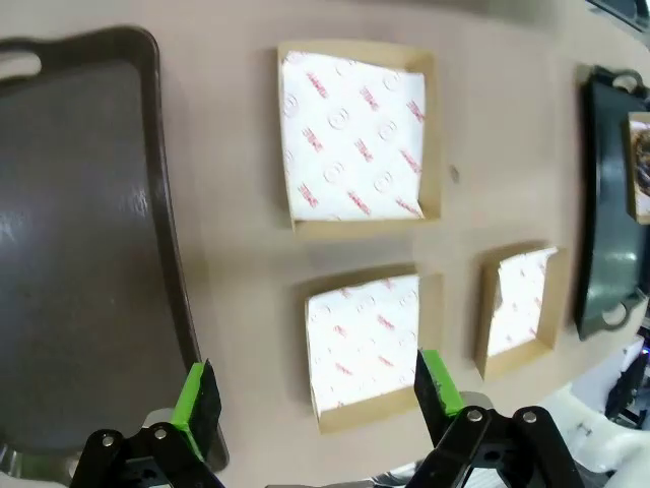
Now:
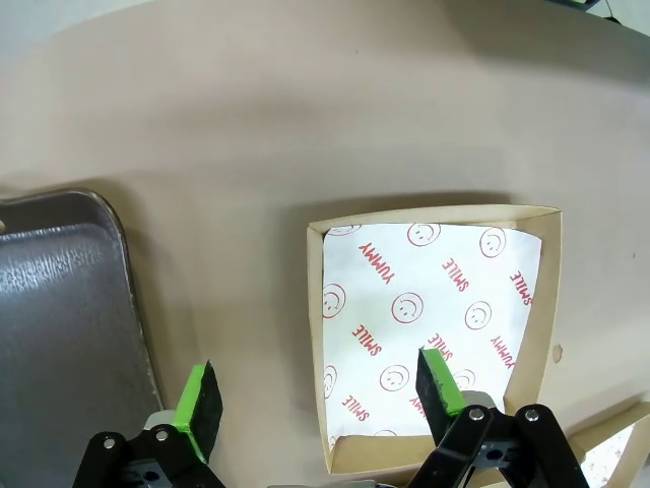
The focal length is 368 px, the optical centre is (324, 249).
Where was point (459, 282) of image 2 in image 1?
[372, 104]
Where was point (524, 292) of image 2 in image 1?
[417, 112]
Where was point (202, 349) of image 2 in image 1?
[194, 147]
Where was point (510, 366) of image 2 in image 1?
[418, 173]
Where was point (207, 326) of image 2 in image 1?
[200, 129]
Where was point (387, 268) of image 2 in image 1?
[324, 90]
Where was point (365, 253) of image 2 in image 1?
[310, 79]
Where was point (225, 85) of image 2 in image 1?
out of view
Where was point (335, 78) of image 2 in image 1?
out of view
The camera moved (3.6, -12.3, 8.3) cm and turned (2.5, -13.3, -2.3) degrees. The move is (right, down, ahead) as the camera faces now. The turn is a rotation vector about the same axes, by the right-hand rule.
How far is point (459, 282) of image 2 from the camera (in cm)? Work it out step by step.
Match in image 1: (372, 104)
Lens distortion: too large to triangulate
Depth ≈ 19.2 cm
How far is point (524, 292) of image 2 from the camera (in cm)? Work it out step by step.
Match in image 1: (417, 112)
Lens distortion: too large to triangulate
Depth ≈ 19.0 cm
